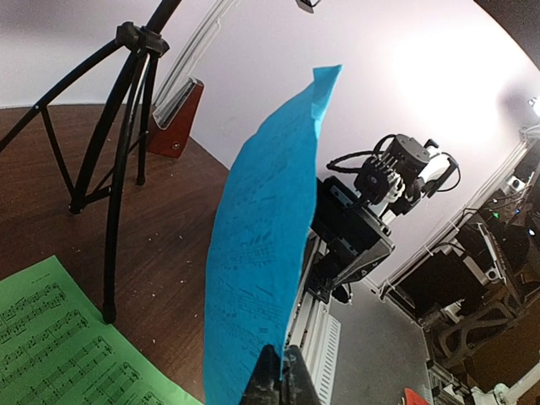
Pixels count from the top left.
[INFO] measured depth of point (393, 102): 29.1 in
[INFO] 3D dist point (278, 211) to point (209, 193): 23.8 in
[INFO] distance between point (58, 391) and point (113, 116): 12.3 in
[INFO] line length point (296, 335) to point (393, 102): 26.4 in
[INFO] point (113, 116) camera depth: 11.4 in
